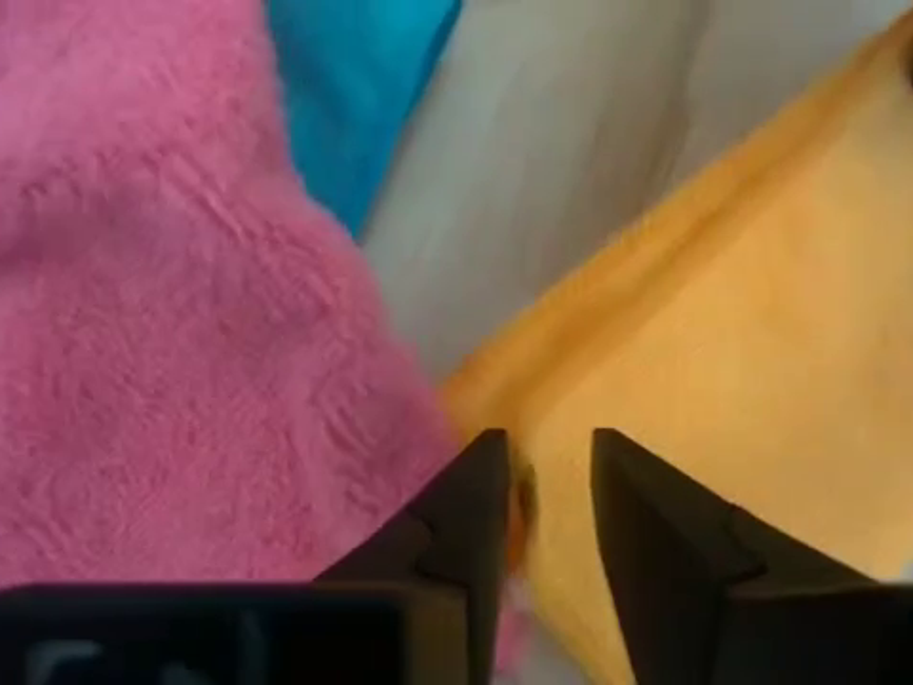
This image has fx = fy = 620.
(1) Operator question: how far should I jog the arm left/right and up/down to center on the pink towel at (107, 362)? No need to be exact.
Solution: Left 3 inches and up 1 inch
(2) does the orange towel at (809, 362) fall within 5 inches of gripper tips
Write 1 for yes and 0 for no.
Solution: 1
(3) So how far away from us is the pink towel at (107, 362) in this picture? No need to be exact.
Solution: ~4 inches
